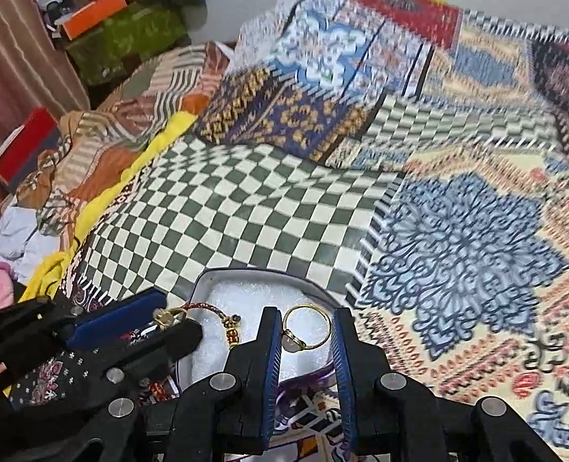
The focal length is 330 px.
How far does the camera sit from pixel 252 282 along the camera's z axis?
0.199 metres

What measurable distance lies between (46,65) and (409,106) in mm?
1698

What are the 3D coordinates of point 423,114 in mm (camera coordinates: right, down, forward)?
(157, -134, 336)

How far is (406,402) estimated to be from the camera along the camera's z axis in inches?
2.62

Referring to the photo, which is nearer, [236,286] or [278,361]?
[278,361]

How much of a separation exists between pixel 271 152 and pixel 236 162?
0.112 ft

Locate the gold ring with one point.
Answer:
(306,328)

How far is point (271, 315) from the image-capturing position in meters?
0.111

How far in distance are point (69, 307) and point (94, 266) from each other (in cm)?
15.1

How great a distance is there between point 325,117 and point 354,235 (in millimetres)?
180

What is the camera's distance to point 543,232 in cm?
16.7

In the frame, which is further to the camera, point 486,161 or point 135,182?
point 135,182

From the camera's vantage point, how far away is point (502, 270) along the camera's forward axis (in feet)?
0.538

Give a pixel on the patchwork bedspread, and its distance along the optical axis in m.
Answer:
(552,184), 0.186 m

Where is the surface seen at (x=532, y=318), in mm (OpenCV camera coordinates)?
(133, 47, 136)

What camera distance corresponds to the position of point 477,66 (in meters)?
0.400

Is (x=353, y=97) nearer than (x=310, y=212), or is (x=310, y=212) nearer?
(x=310, y=212)

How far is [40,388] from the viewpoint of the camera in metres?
0.220

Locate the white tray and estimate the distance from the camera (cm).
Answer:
(226, 296), 19.7 cm

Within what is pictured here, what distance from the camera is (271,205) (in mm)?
248
